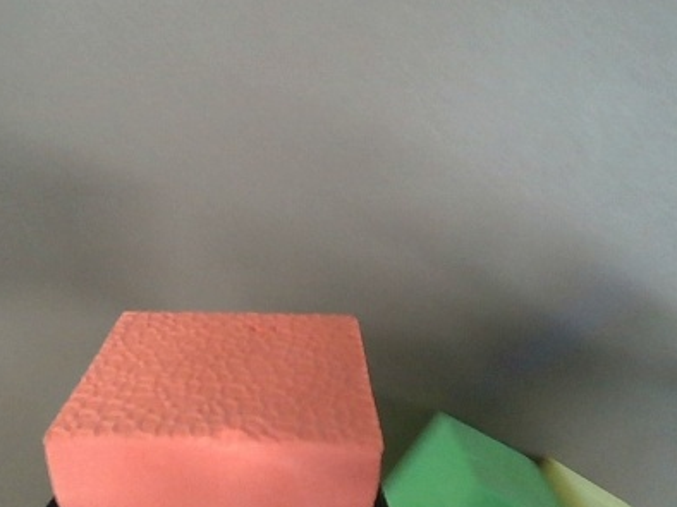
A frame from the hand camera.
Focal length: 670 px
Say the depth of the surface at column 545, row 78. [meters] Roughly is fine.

Around 0.31 m.

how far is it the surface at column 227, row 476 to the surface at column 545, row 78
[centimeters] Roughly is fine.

Around 25 cm.

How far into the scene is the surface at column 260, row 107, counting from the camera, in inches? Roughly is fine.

Around 12 in.

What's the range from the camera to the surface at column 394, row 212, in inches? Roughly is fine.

Around 13 in.

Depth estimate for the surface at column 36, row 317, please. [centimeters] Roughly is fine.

Around 31 cm.

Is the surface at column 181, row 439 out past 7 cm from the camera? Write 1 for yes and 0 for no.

1

